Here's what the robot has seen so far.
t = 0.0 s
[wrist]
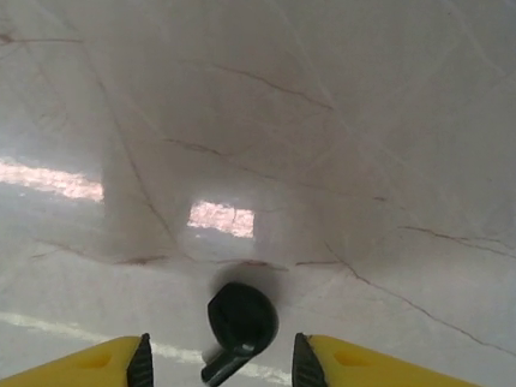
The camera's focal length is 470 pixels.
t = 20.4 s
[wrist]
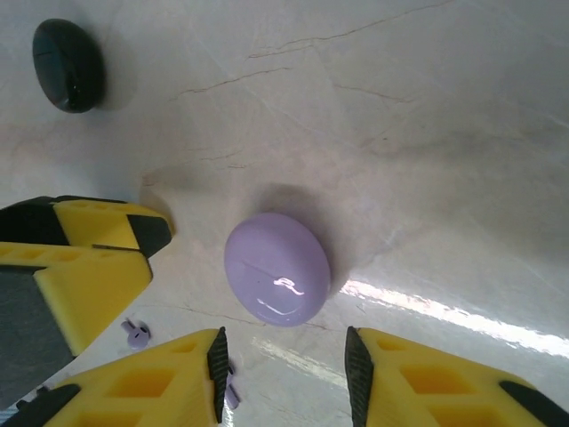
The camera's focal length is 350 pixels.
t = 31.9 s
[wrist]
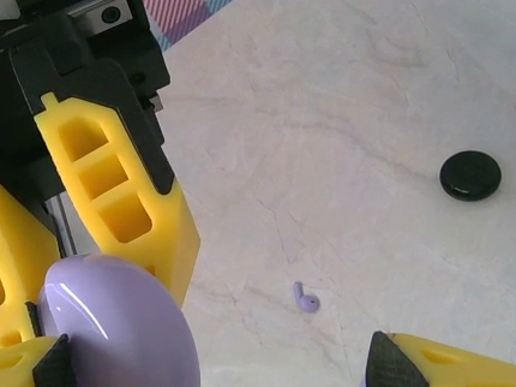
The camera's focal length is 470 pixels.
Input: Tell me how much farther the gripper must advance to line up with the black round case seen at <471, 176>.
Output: 310 mm or so.
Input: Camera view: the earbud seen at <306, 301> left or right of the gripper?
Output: Right, as far as I can tell.
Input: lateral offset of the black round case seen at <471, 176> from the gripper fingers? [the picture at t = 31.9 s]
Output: 226 mm to the right to line up with the black round case seen at <471, 176>.
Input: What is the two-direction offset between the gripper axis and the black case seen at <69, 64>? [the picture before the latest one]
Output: It needs 115 mm to the left and 63 mm up.
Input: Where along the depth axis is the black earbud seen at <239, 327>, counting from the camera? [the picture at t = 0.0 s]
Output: 104 mm or so.
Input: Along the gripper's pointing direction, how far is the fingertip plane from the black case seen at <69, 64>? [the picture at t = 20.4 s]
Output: 133 mm ahead.
